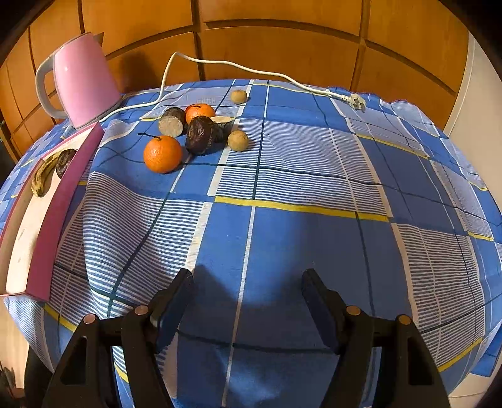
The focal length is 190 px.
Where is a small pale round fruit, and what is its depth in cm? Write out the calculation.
Position in the image: (237, 139)
Edge pixels: (227, 141), (248, 141)
Span in pixels = 248 - 227 = 21 px
Real span ≈ 2.2 cm
Depth = focal length × real span / span in pixels = 190 × 2.2 / 21 = 19.9 cm
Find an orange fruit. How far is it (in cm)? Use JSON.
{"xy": [162, 153], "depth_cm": 16.2}
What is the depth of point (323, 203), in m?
0.156
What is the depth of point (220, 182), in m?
0.171
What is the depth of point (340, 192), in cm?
16.4
